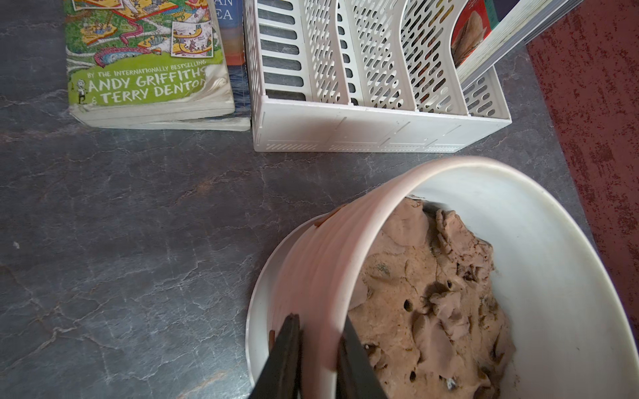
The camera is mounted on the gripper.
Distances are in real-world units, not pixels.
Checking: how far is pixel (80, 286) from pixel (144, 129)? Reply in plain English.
Roughly 0.14m in a straight line.
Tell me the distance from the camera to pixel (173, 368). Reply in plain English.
0.19m.
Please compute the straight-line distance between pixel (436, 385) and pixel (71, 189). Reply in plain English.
0.33m or so.
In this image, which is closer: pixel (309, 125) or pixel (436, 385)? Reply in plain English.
Closer: pixel (436, 385)
